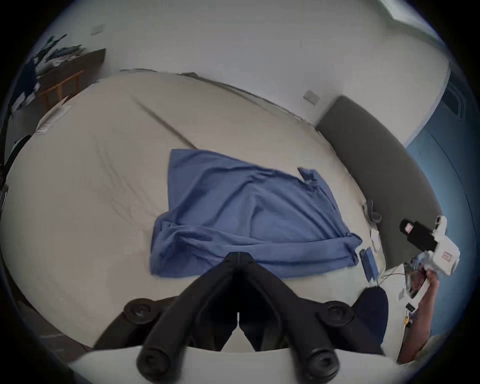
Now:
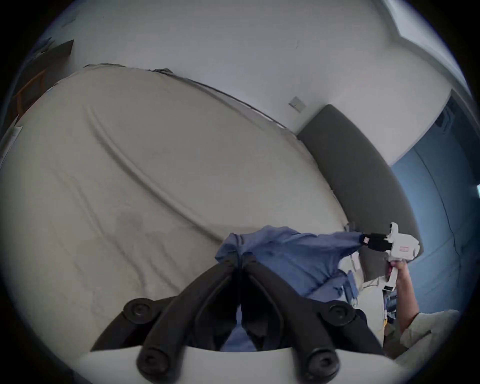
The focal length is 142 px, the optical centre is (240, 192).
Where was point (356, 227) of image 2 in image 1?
[374, 205]
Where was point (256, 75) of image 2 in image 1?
[270, 73]
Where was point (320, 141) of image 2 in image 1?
[336, 129]
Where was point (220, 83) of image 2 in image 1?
[239, 82]
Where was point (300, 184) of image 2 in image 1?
[314, 159]
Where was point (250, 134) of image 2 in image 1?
[267, 119]
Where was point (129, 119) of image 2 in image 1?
[169, 102]
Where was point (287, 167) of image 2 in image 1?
[301, 145]
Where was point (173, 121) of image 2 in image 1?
[202, 105]
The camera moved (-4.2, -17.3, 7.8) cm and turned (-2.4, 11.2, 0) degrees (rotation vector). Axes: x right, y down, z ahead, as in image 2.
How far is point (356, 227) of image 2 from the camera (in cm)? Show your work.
In image 1: (374, 205)
Lens distortion: too large to triangulate
Depth by eye ≈ 76.1 cm
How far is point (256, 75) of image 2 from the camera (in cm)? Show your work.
In image 1: (270, 73)
Lens distortion: too large to triangulate
Depth by eye ≈ 80.4 cm
